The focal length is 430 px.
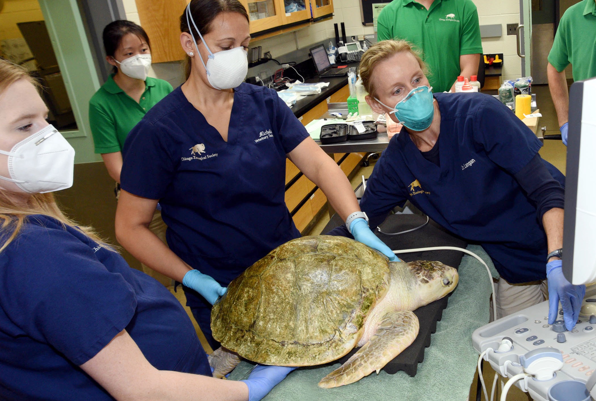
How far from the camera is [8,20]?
2.88 meters

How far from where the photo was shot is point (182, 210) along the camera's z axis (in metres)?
1.47

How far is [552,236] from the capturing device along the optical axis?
1.18 meters

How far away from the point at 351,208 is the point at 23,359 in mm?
1060

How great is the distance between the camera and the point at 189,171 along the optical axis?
1.42 metres

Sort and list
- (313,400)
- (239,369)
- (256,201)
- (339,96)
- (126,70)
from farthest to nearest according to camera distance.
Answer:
(339,96), (126,70), (256,201), (239,369), (313,400)

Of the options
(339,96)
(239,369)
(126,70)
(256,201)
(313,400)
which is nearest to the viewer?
(313,400)

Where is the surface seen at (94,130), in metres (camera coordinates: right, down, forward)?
(-1.18, -0.41, 2.49)

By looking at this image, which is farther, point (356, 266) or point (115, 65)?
point (115, 65)

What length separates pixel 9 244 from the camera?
688mm

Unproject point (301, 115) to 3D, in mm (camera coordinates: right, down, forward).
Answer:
(29, -703, 3568)

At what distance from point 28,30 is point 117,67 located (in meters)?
0.93

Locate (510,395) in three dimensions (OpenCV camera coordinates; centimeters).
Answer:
(93, 85, 188)

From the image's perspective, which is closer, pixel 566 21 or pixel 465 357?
pixel 465 357

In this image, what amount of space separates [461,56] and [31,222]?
319cm

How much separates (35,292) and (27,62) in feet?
9.50

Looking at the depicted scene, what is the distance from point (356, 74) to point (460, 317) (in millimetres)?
3602

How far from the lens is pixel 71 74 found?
2869mm

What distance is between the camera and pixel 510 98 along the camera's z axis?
2625mm

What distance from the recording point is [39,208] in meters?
0.86

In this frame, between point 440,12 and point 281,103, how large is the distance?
215 cm

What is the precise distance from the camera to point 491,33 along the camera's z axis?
16.7ft
